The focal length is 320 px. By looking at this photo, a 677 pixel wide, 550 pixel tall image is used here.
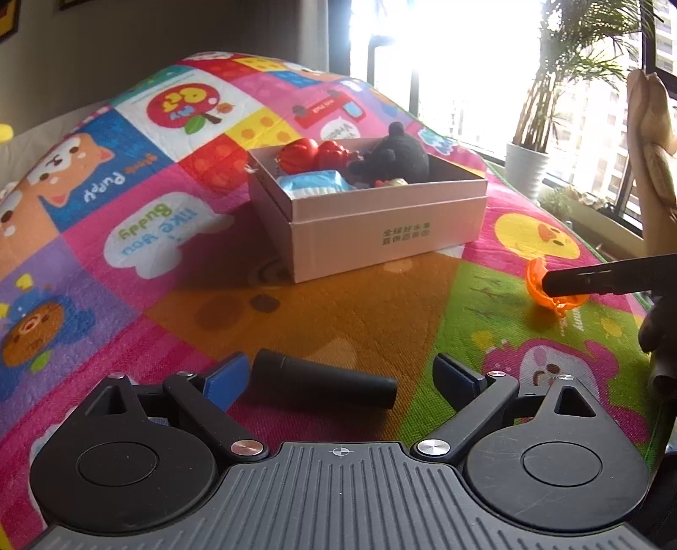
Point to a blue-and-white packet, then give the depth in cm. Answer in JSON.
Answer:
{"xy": [315, 184], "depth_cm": 27.7}

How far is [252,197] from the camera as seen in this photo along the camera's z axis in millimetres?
352

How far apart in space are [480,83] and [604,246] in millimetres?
1609

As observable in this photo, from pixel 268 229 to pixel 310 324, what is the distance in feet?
0.428

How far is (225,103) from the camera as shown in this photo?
0.455 meters

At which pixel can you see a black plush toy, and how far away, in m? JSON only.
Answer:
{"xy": [394, 159], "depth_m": 0.292}

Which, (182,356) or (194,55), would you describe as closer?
(182,356)

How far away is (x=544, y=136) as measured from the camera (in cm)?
145.1

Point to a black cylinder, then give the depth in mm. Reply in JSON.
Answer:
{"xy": [324, 383], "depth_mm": 151}

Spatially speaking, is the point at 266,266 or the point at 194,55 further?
the point at 194,55

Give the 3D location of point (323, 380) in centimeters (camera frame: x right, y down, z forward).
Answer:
(-0.8, 5.0, 15.2)

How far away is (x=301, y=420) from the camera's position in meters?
0.150

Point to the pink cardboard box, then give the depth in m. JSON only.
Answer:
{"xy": [381, 237], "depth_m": 0.251}

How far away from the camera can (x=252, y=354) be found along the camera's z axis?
186 millimetres

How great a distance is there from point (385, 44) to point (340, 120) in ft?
9.452

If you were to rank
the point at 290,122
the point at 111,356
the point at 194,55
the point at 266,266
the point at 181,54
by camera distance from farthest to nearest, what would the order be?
the point at 181,54 → the point at 194,55 → the point at 290,122 → the point at 266,266 → the point at 111,356

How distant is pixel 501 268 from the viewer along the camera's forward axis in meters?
0.269

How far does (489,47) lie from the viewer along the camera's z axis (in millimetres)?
1802

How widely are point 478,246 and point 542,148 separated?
5.825ft

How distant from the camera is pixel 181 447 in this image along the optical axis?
5.7 centimetres

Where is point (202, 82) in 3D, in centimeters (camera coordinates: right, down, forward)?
(-25.2, -36.2, 46.0)

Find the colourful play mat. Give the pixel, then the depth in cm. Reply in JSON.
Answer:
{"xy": [127, 237], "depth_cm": 30.1}
